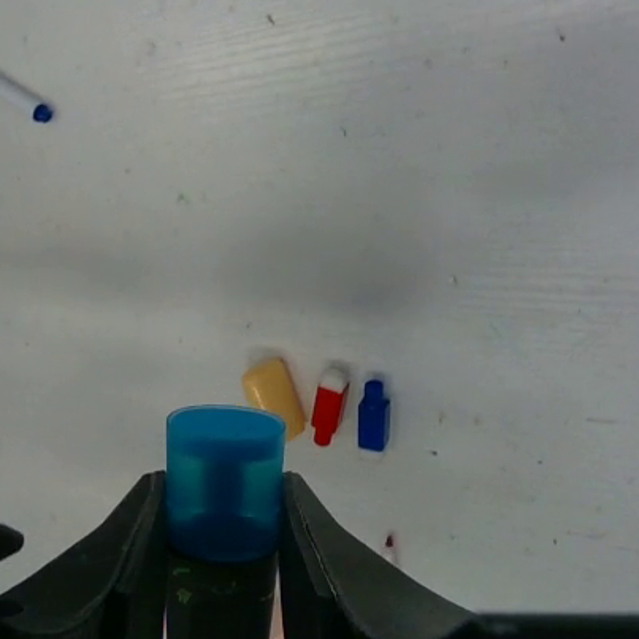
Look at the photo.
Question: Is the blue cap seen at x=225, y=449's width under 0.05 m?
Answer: Yes

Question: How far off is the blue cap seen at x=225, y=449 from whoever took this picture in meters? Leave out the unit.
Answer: 0.13

